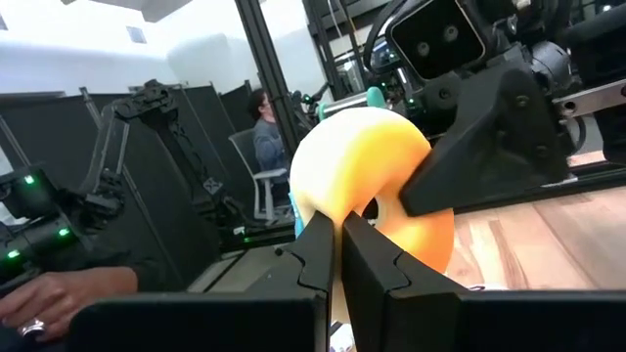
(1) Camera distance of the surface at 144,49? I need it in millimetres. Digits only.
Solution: 3804
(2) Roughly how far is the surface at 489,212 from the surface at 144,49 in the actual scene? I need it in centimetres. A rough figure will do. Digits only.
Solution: 430
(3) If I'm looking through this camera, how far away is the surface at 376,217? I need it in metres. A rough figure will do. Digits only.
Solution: 0.13
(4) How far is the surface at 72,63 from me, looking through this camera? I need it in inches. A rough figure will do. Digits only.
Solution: 120
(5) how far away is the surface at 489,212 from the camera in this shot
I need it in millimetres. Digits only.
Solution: 532
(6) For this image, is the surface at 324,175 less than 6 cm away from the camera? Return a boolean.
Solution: False
